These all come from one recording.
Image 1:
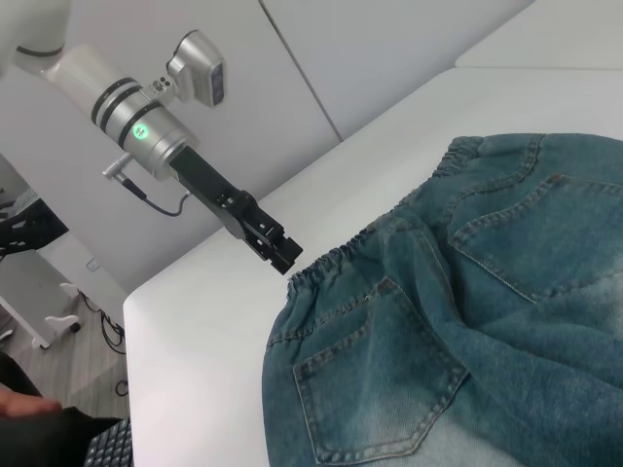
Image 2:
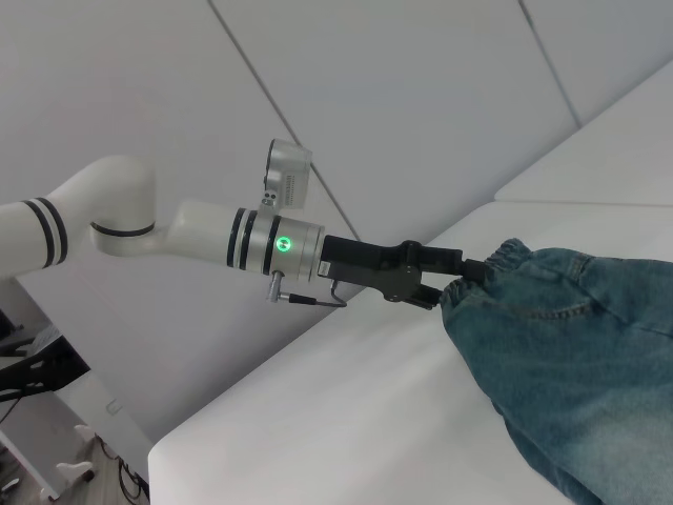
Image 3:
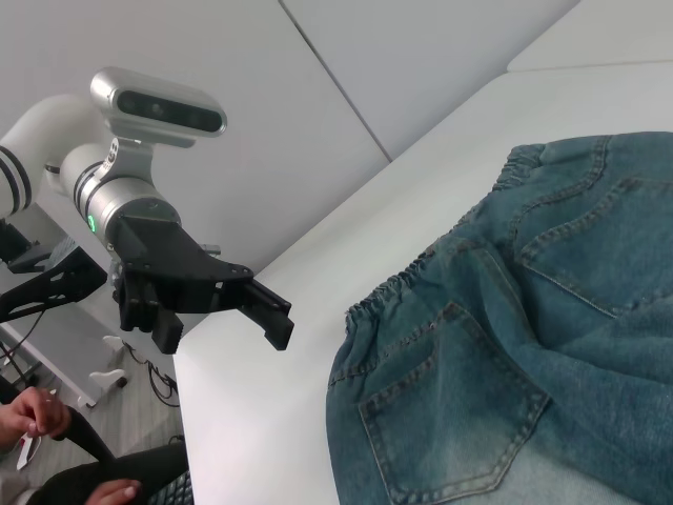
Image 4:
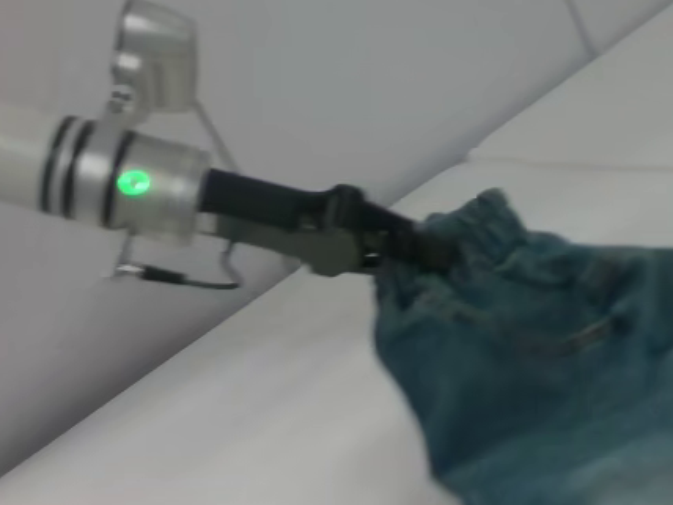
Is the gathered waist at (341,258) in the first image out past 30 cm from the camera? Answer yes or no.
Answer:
Yes.
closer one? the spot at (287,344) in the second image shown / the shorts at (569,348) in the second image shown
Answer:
The shorts at (569,348) in the second image shown.
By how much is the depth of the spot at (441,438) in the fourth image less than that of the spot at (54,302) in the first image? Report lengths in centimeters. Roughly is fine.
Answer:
226 cm.
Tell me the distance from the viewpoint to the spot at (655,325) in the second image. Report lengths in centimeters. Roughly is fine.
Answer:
Approx. 45 cm.
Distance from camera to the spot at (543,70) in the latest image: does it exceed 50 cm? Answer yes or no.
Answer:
Yes.
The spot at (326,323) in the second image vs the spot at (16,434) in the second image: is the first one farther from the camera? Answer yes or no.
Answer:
No.
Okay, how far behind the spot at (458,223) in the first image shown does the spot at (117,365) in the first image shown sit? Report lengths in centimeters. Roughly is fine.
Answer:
Approx. 154 cm.
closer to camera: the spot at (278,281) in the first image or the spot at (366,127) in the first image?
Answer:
The spot at (278,281) in the first image.
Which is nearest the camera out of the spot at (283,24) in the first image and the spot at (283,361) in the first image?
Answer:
The spot at (283,361) in the first image.
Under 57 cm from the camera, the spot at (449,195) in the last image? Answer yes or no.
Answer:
No.
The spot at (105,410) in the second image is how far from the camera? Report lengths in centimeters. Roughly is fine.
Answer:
Approx. 152 cm.
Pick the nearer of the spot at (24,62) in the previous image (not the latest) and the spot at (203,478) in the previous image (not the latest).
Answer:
The spot at (203,478) in the previous image (not the latest).
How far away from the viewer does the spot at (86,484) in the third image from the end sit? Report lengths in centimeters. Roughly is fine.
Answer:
Approx. 242 cm.
